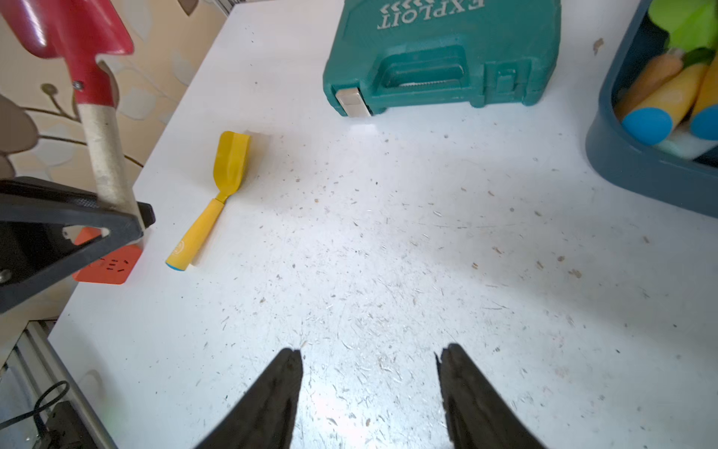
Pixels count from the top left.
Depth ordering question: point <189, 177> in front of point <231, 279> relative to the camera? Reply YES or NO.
NO.

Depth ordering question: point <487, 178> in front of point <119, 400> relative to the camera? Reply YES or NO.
YES.

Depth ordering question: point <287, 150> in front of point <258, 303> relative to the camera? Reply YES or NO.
NO.

